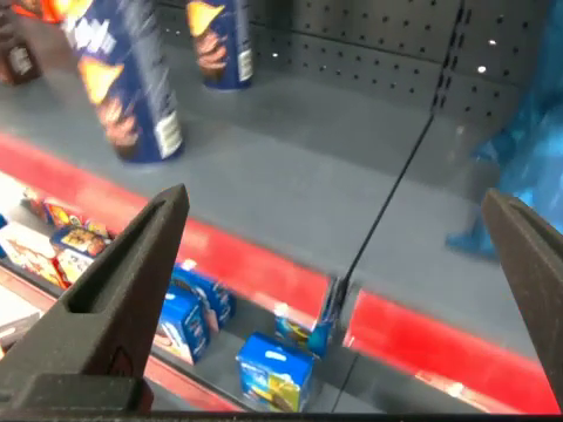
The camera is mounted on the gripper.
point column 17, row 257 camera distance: 78.9 centimeters
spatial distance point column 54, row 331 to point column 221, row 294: 60.6 centimeters
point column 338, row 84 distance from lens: 50.6 centimeters
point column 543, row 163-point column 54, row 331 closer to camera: Point column 54, row 331
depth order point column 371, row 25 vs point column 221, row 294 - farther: Point column 221, row 294
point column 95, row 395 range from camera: 6.0 centimeters
